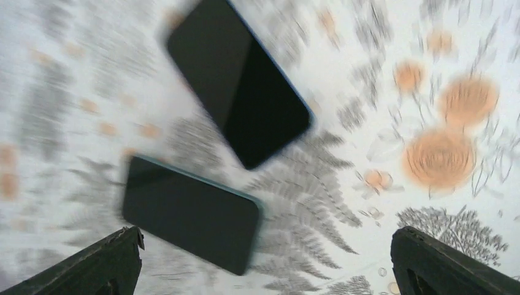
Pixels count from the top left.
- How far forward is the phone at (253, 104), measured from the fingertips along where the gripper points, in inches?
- ~5.2 in
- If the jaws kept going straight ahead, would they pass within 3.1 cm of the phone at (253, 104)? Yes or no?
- yes
